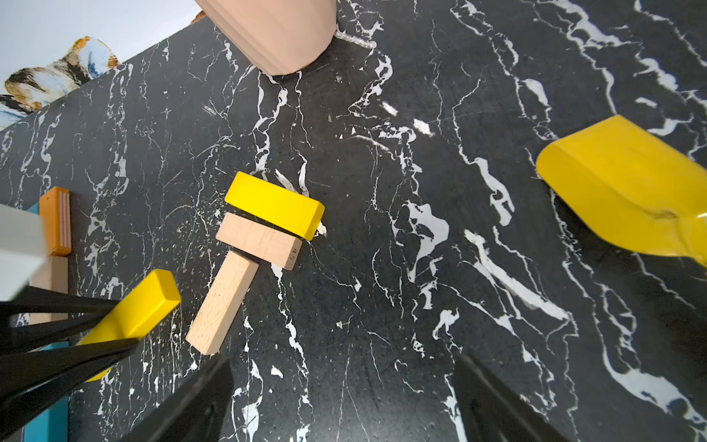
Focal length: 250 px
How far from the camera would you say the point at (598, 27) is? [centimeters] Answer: about 19.3 cm
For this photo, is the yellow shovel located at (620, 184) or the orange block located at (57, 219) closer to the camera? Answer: the yellow shovel
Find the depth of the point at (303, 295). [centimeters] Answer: about 20.1 cm
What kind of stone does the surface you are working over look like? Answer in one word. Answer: Marble
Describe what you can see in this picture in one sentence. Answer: A gripper holds a yellow block over a dark, white-veined surface where yellow and tan blocks lie, with more blocks at the left edge, a yellow scoop-like object on the right and a pinkish container at the top.
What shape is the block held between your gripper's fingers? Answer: It is a rectangular block.
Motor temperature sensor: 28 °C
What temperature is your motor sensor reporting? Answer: My motor temperature sensor reads 28 °C.
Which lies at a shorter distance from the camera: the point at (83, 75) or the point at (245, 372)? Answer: the point at (245, 372)
